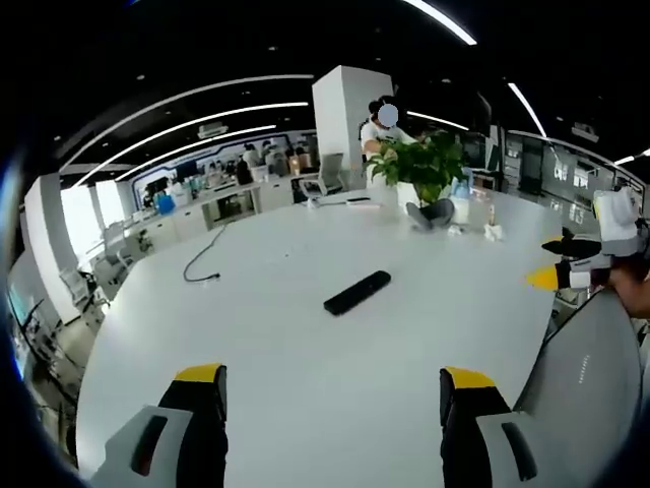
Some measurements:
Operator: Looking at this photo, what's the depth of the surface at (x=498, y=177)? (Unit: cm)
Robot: 131.4
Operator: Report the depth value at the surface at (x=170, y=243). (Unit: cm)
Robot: 206.3
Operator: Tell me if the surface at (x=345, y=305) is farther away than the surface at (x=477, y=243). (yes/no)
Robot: no
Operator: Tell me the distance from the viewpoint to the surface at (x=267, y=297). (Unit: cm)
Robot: 43.0
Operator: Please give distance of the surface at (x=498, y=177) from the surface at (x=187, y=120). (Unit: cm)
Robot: 568.9
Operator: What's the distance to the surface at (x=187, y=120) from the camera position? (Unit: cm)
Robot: 317.8
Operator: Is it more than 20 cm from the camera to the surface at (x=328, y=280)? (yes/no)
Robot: yes
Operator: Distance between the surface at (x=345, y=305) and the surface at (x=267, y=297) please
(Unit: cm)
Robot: 17.1
